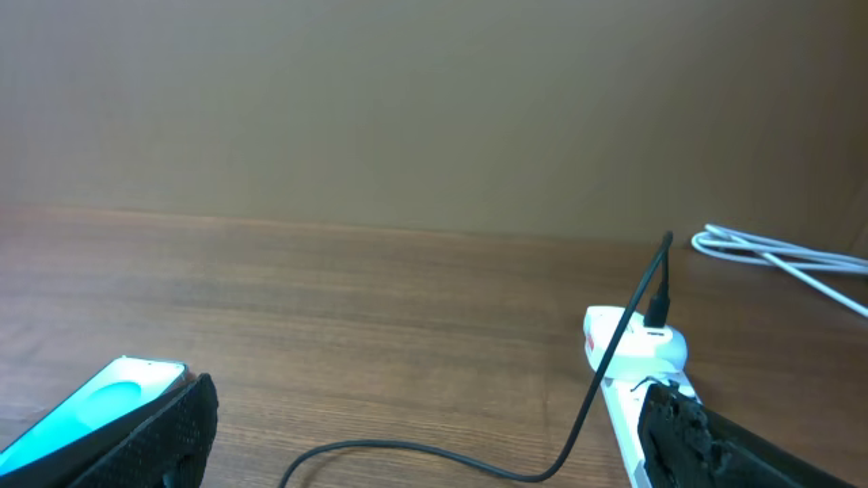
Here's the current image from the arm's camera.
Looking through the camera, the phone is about 342 mm away.
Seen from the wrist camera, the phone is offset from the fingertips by 234 mm left.
